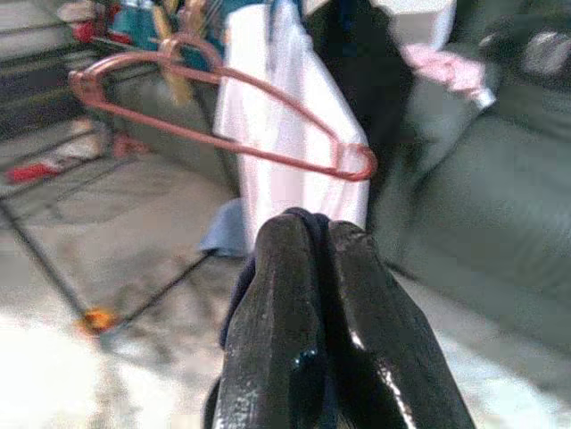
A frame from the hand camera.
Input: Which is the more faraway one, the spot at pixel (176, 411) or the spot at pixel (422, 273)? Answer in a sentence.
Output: Between the spot at pixel (176, 411) and the spot at pixel (422, 273), the more distant from the lens is the spot at pixel (422, 273).
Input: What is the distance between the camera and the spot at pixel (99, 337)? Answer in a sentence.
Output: The distance between the lens and the spot at pixel (99, 337) is 85.1 cm.
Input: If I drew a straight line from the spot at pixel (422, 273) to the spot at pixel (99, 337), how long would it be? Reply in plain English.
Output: Straight-line distance, the spot at pixel (422, 273) to the spot at pixel (99, 337): 82.0 cm.
